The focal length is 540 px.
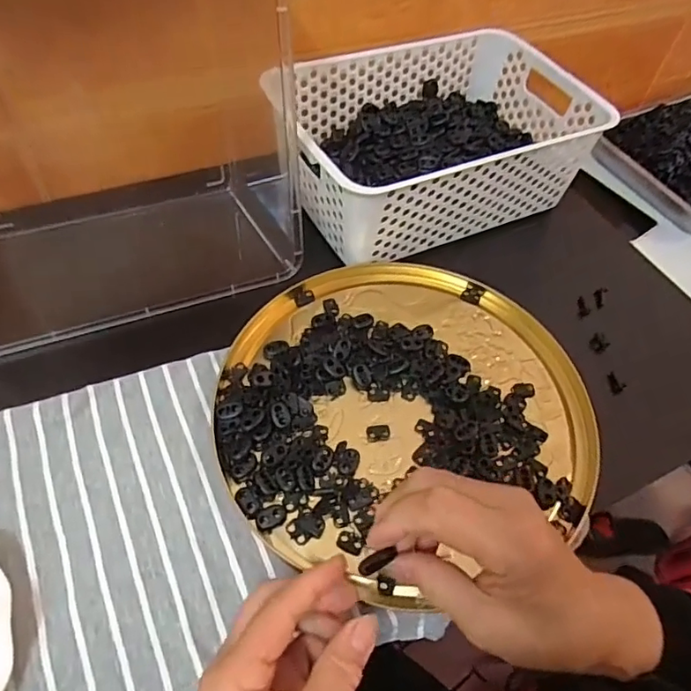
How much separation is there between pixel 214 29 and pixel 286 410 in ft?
1.209

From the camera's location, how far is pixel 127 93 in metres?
0.527

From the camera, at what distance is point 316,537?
1.231 ft

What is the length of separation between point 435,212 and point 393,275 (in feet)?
0.229

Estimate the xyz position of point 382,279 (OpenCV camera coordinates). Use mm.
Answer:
(36, -63, 517)

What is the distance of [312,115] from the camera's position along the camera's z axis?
582 millimetres

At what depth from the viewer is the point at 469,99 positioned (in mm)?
665

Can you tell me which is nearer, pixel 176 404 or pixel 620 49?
pixel 176 404

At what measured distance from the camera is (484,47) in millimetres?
628

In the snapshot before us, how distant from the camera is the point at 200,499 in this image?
0.386m

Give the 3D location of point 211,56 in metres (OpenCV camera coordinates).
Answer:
(-0.129, -0.280, 0.524)

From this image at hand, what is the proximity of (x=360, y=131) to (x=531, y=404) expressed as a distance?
0.345 metres

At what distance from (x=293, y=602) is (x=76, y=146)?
1.594 ft

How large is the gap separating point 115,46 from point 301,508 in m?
0.447

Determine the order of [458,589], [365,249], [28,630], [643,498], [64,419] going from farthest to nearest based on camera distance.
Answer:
1. [643,498]
2. [365,249]
3. [64,419]
4. [28,630]
5. [458,589]

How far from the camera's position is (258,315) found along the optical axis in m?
0.481

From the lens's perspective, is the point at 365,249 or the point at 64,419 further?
the point at 365,249

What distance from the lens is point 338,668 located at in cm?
25.4

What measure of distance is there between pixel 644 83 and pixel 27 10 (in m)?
0.875

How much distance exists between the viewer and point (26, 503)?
37.6 cm

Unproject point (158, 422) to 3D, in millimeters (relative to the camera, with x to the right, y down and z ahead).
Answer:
(-145, 60, 420)

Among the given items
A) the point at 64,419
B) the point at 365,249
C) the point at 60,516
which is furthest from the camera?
the point at 365,249

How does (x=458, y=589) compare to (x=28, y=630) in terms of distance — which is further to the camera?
(x=28, y=630)
